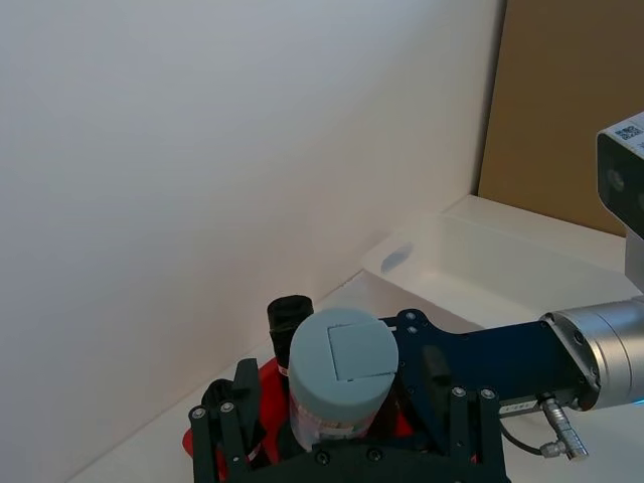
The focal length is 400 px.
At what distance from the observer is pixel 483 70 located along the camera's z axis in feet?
2.543

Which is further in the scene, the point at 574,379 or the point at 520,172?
the point at 520,172

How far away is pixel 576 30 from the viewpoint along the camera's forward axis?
656mm

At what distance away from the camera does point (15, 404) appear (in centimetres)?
36.9

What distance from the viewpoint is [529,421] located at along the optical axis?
455 millimetres

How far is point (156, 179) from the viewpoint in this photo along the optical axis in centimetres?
39.7

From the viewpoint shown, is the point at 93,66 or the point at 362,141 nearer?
the point at 93,66

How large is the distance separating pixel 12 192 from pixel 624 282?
656mm

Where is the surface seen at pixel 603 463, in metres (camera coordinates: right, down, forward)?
(0.295, 0.241, 0.416)

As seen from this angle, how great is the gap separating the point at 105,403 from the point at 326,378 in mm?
396

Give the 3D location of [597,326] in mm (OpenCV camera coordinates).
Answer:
(149, 50, 215)

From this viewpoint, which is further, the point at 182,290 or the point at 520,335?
the point at 182,290

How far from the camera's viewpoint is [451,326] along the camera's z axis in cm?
46.4

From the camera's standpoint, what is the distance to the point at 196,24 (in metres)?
0.375

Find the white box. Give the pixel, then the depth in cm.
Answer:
(483, 282), 63.4 cm

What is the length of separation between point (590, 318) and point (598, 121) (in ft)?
2.033

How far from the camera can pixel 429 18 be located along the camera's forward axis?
608mm

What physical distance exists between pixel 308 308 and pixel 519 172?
24.29 inches
